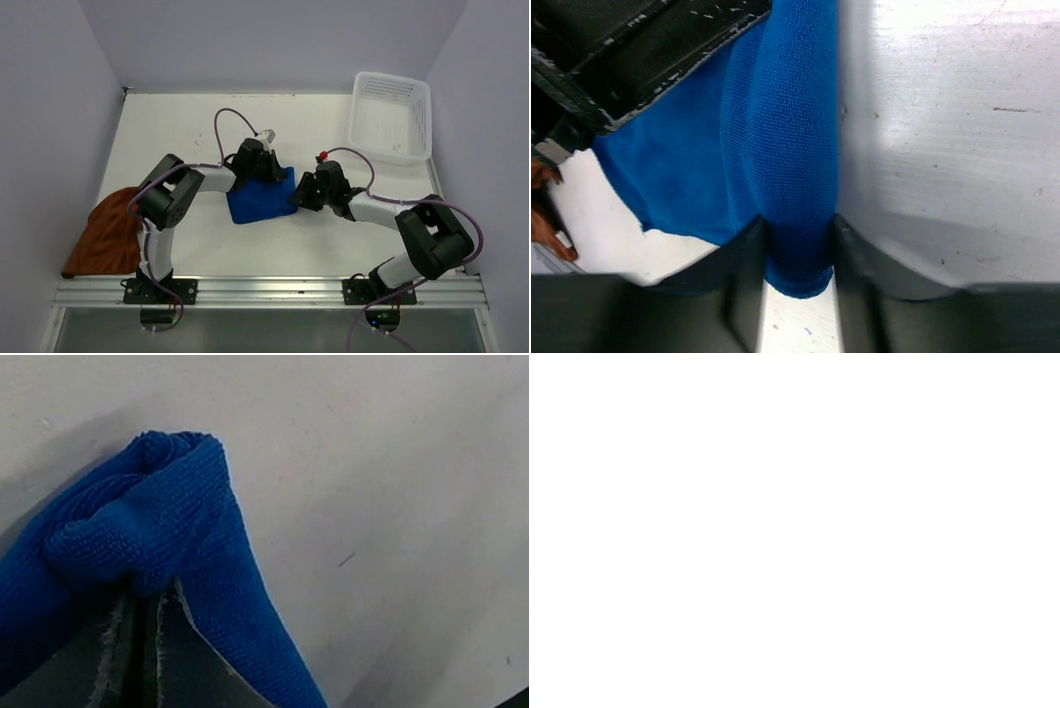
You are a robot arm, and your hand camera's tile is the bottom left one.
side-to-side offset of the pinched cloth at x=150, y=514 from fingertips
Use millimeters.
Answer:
1 millimeter to the right, more or less.
